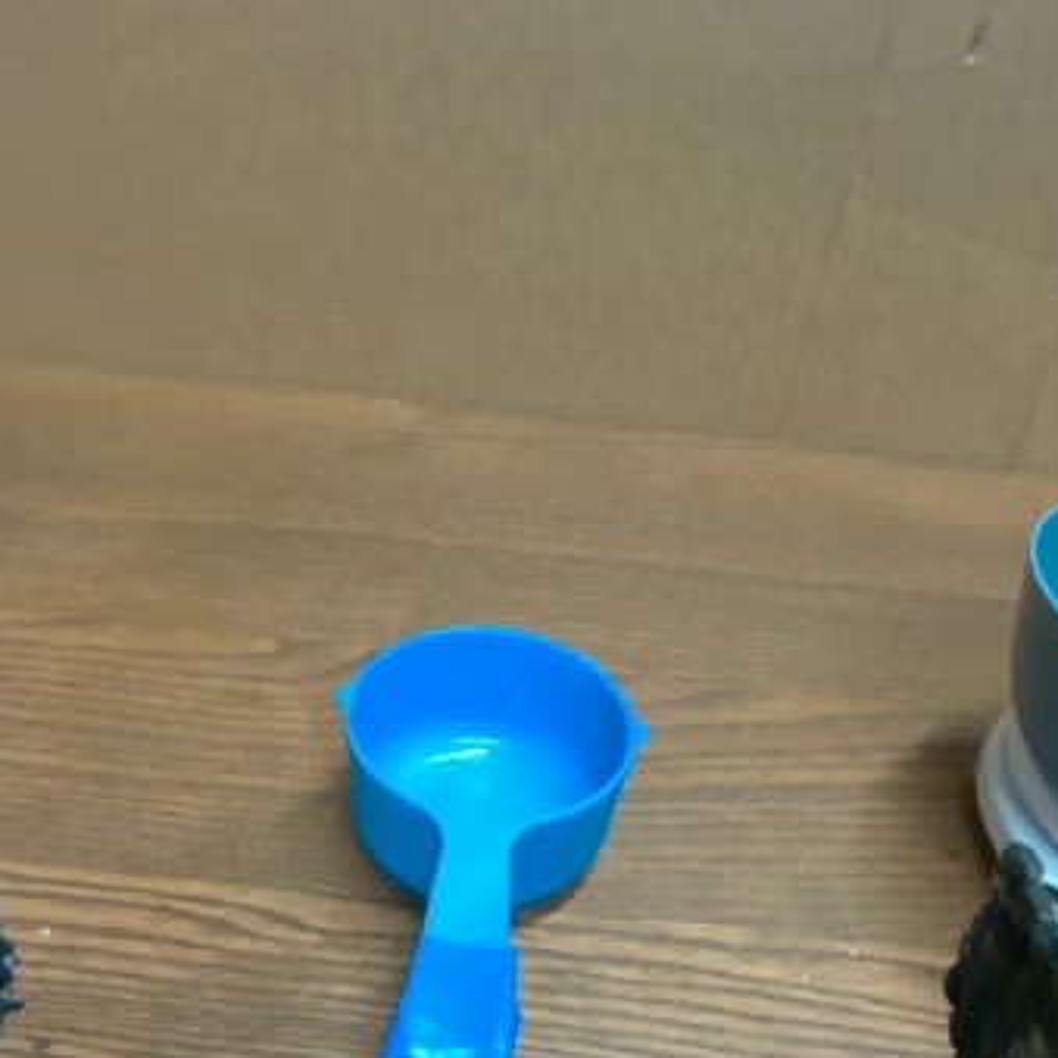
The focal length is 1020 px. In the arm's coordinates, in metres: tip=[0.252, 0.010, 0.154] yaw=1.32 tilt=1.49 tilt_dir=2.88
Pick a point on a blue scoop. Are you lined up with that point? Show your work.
Blue scoop: pixel (494, 731)
Spot straight below the gripper: below the image
Gap right in the image ≈ 0.016 m
Gap up in the image ≈ 0.205 m
Image right, in the arm's axes = (cos(yaw), sin(yaw)) = (cos(1.32), sin(1.32)) = (0.248, 0.969)
Image up, in the arm's axes = (-sin(yaw), cos(yaw)) = (-0.969, 0.248)
Move = gap right * image right + gap up * image up = 0.016 * (0.248, 0.969) + 0.205 * (-0.969, 0.248) = (-0.195, 0.066) m
Goal = tip + move = (0.252, 0.010) + (-0.195, 0.066) = (0.057, 0.076) m
Distance to move = sqrt((-0.195)^2 + 0.066^2) = 0.206 m
Lined up (within 0.02 m)? 0.206 >= 0.02, so no
